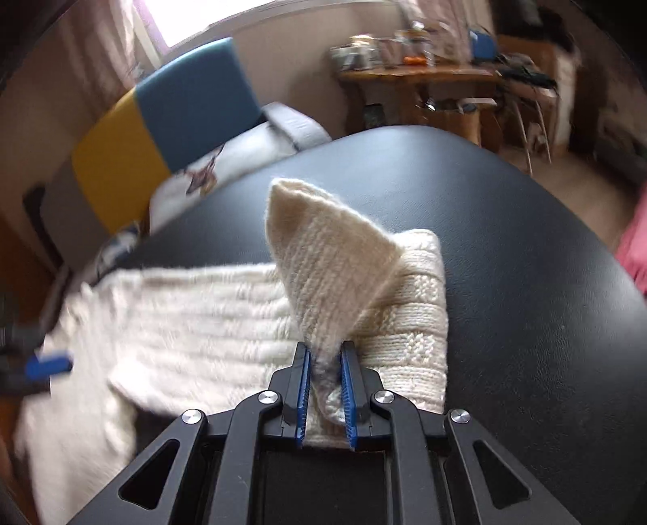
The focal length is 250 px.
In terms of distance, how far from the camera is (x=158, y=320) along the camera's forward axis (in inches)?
7.49

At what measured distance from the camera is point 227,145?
0.65m

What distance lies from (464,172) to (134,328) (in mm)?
369

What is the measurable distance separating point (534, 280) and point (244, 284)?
0.21m

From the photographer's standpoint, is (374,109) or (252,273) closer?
(252,273)

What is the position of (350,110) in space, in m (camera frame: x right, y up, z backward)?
(0.131, 0.827, -0.976)

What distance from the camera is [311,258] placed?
0.392 feet

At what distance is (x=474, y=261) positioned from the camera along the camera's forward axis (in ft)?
0.49

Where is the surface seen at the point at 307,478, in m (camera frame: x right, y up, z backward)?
(-0.008, -0.104, -0.104)

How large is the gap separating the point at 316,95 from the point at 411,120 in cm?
49.7

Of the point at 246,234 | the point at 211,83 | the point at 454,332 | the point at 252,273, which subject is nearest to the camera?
the point at 454,332

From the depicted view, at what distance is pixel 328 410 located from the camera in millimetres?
108

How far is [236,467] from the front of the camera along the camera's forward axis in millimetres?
47

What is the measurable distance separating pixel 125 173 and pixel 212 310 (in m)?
0.91

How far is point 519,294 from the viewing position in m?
0.12

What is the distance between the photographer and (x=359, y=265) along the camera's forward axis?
4.64 inches

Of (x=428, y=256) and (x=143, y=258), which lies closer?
(x=428, y=256)

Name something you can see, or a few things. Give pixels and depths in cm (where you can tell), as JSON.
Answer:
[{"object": "printed cushion", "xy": [210, 170], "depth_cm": 60.4}, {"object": "cluttered wooden desk", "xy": [421, 69]}, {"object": "sleeve", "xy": [330, 262], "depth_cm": 11.8}]
